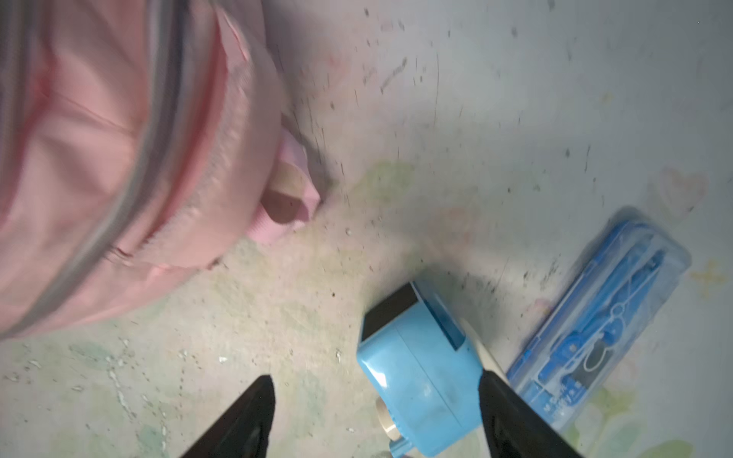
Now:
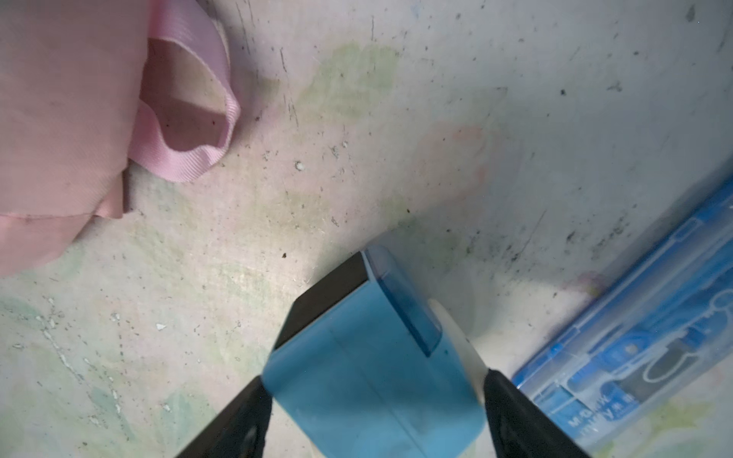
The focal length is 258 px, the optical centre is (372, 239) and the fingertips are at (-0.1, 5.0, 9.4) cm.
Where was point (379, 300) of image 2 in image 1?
[426, 314]
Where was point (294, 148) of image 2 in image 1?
[345, 221]
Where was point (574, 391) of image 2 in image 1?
[543, 383]
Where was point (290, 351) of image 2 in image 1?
[374, 342]
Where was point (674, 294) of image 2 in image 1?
[590, 309]
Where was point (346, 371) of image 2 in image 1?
[407, 358]
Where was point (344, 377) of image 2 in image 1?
[405, 361]
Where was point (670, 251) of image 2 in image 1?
[582, 282]
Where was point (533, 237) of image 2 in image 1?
[502, 276]
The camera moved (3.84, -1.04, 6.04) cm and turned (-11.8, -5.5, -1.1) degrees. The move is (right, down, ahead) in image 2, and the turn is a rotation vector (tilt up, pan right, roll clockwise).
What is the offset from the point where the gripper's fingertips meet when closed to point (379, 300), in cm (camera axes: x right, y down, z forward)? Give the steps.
Same point in image 1: (426, 314)
Lens distortion: small
Without the rotation = (426, 314) rotated by (11.8, 5.5, 1.1) degrees = (449, 261)
Disparity in x = 449 − 379 = 70 px
Pixels from centre = 449 − 372 = 77 px
Depth = (focal length × move right − pixels from centre × move ahead) / disparity = (258 × 3.84 − 77 × 6.04) / 70 = (990.72 − 465.08) / 70 = 525.64 / 70 = 7.5 cm
Right of the camera = (x − centre x) × depth / focal length = (379 − 372) × 7.5 / 258 = 0.2 cm
Down from the camera = (y − centre y) × depth / focal length = (300 − 239) × 7.5 / 258 = 1.8 cm
Offset = (right, down, depth) − fingertips = (0.2, 1.8, 7.5) − (-0.1, 5.0, 9.4) = (0.3, -3.2, -1.9) cm
Would the fingertips close on that exact spot? no
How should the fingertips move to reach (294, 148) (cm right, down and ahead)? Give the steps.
Same point in image 1: (345, 221)
Lens distortion: small
Without the rotation = (345, 221) rotated by (11.8, 5.5, 1.1) degrees = (370, 166)
Disparity in x = 370 − 294 = 76 px
Pixels from centre = 370 − 372 = -2 px
Depth = (focal length × move right − pixels from centre × move ahead) / disparity = (258 × 3.84 − (-2) × 6.04) / 76 = (990.72 − (-12.08)) / 76 = 1002.8 / 76 = 13.2 cm
Right of the camera ≈ -4.0 cm
Down from the camera ≈ -4.4 cm
Offset = (right, down, depth) − fingertips = (-4.0, -4.4, 13.2) − (-0.1, 5.0, 9.4) = (-3.9, -9.4, 3.8) cm
Would the fingertips close on that exact spot? no
